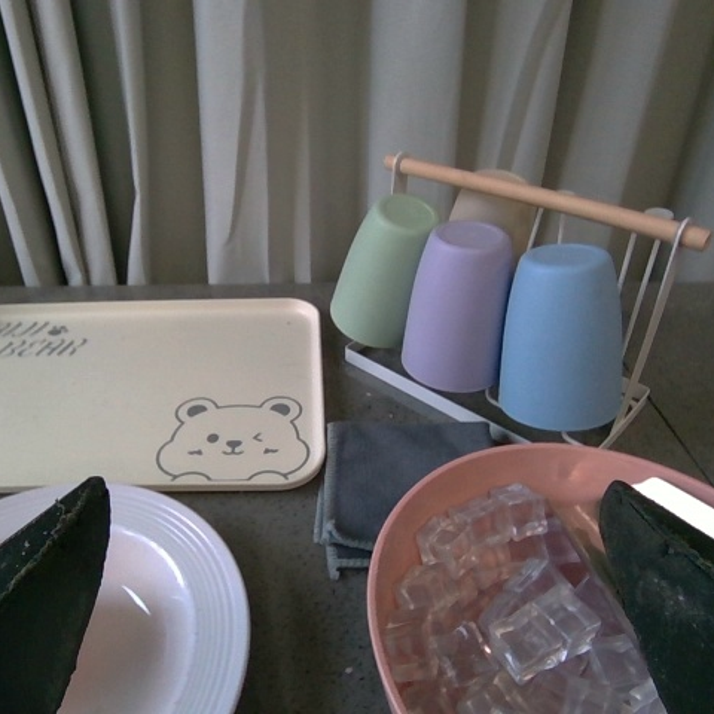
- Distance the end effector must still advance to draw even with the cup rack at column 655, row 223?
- Roughly 28.7 centimeters
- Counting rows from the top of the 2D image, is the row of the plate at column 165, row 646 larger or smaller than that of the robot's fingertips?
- Larger
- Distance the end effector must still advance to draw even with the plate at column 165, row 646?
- Roughly 12.0 centimeters
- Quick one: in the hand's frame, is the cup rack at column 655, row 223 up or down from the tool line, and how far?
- Down 3.8 centimeters
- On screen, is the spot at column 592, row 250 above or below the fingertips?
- Above
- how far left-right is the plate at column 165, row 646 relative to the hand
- Left 8.3 centimeters
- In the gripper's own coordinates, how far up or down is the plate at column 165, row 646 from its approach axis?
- Down 21.8 centimeters
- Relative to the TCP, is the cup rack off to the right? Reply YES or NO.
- YES
